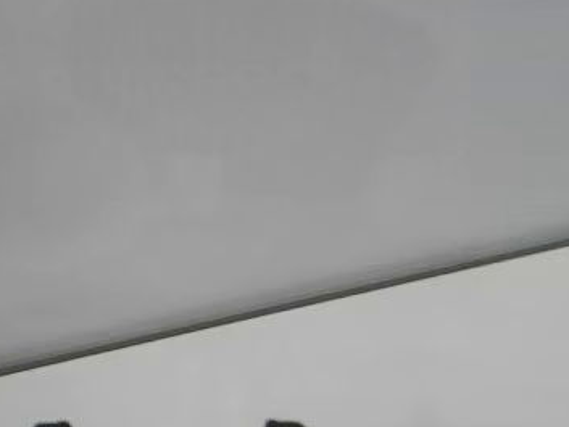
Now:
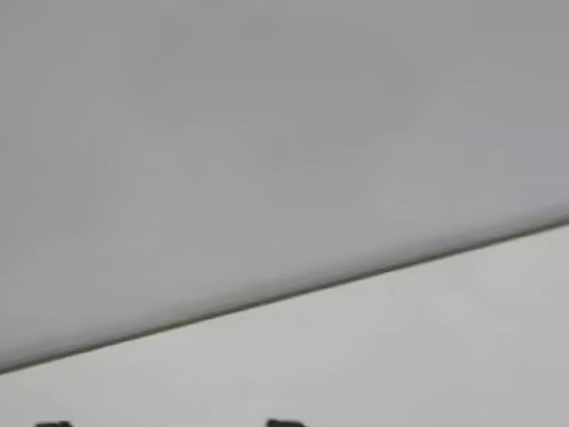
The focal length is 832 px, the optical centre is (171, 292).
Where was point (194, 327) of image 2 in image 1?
[183, 339]
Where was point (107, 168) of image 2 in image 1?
[96, 161]
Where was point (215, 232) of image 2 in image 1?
[212, 236]
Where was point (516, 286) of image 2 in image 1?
[535, 307]
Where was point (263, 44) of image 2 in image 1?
[285, 26]
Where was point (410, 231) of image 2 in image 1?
[423, 242]
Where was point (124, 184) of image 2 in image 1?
[115, 180]
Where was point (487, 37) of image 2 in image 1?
[535, 32]
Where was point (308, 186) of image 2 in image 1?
[319, 189]
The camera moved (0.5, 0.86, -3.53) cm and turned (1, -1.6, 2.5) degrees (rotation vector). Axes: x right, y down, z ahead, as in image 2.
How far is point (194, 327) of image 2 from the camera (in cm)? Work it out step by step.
In image 1: (183, 339)
Lens distortion: small
Corrected for the turn = (183, 339) rotated by (-1, 1.6, -2.5) degrees = (209, 353)
Disparity in y = 353 − 327 = 26 px
Pixels from centre = 353 − 292 = 61 px
Depth = (focal length × move down − pixels from centre × move ahead) / disparity = (832 × 0.86 − 61 × (-3.53)) / 26 = (715.52 − (-215.33)) / 26 = 930.85 / 26 = 35.8 cm
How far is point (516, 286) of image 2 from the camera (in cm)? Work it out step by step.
In image 1: (535, 307)
Lens distortion: small
Corrected for the turn = (535, 307) rotated by (-1, 1.6, -2.5) degrees = (564, 305)
Disparity in x = 564 − 516 = 48 px
Pixels from centre = 564 − 171 = 393 px
Depth = (focal length × move right − pixels from centre × move ahead) / disparity = (832 × 0.5 − 393 × (-3.53)) / 48 = (416 − (-1387.29)) / 48 = 1803.29 / 48 = 37.6 cm
